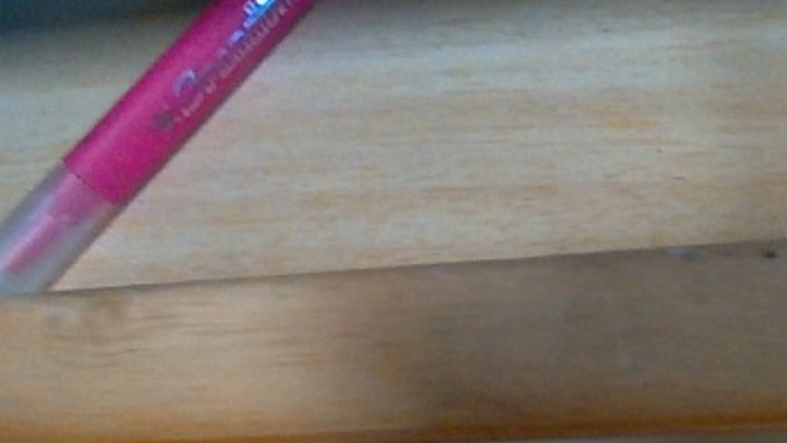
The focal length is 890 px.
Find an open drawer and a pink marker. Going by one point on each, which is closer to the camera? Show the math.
Open drawer: at (459, 361), depth: about 7.2 cm
Pink marker: at (182, 88), depth: about 19.5 cm
Depths: 7.2 < 19.5
Closer: open drawer
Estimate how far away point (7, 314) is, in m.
0.08
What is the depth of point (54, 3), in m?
0.22
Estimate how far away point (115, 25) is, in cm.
21.5
